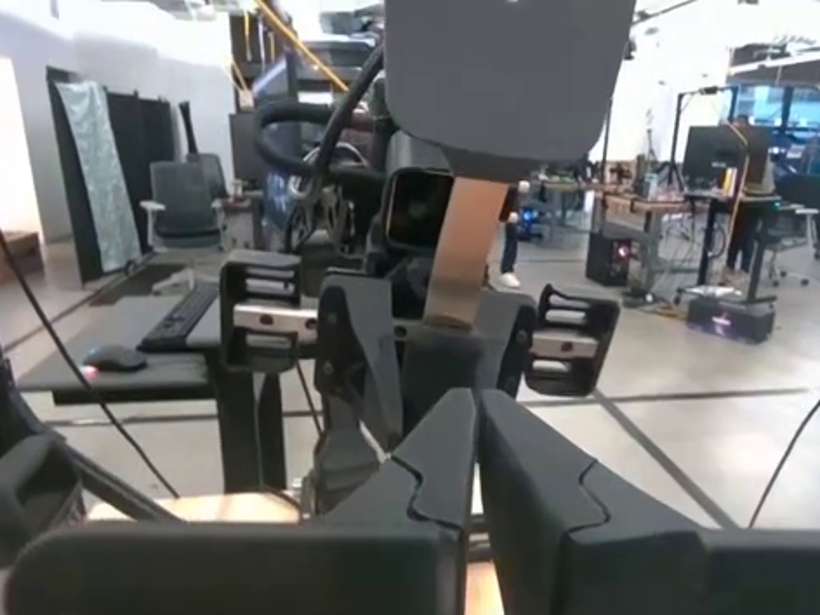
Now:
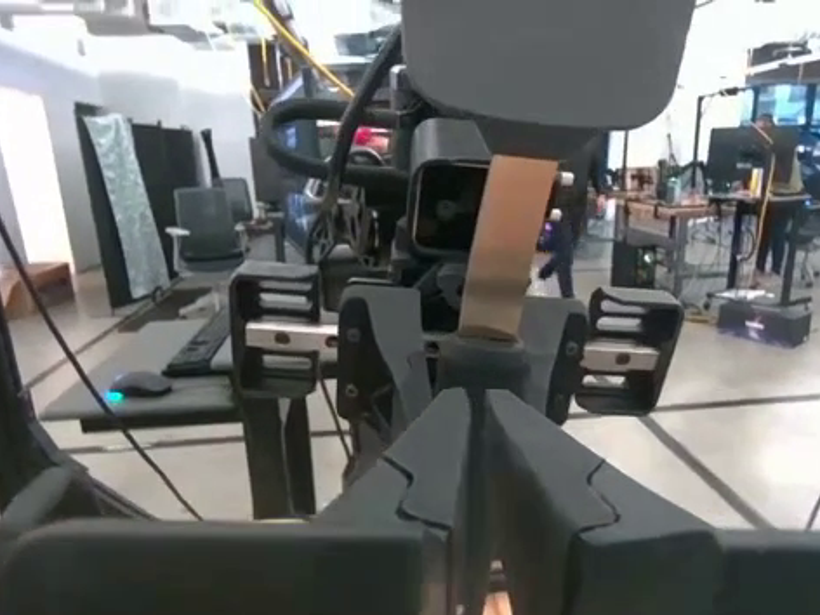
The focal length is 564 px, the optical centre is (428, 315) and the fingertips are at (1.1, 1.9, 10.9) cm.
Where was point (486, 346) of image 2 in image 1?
[447, 332]
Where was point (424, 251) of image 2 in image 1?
[396, 245]
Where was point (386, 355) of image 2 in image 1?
[360, 337]
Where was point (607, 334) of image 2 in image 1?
[554, 325]
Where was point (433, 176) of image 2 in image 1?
[406, 181]
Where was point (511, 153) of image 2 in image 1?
[470, 176]
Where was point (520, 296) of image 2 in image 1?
[477, 291]
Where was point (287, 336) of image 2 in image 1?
[271, 318]
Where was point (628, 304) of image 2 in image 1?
[572, 299]
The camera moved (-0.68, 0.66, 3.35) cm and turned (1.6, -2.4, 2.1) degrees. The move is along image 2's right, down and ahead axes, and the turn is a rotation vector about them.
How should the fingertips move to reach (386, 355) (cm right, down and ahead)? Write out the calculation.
In image 1: (360, 337)
Lens distortion: small
Without the rotation = (360, 337) rotated by (-1.6, 2.4, -2.1) degrees = (385, 355)
Shift in x = 385 - 386 = -1 px, too small to triangulate
Estimated depth ~ 19.3 cm
Right of the camera = (x - centre x) * depth / focal length = (386 - 428) * 19.3 / 564 = -1.4 cm
Down from the camera = (y - centre y) * depth / focal length = (355 - 315) * 19.3 / 564 = 1.4 cm
From the fingertips = (right, down, depth) - fingertips = (-1.4, 1.4, 19.3) - (1.1, 1.9, 10.9) = (-2.5, -0.5, 8.4) cm
If I closed now, would that point be between the fingertips? no
